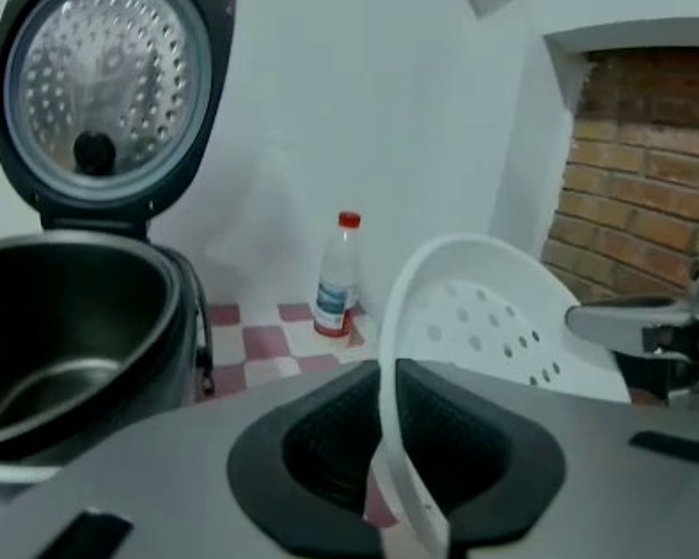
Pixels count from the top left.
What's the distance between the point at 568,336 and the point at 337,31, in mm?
544 millimeters

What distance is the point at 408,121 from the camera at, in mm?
464 millimeters

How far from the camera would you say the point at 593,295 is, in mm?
419 millimeters

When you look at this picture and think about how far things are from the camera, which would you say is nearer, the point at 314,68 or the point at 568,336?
the point at 568,336

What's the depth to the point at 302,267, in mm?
525 millimeters

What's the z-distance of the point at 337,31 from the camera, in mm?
344 millimeters

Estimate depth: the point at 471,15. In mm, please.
382 millimeters

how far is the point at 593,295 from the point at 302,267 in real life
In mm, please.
597 millimeters

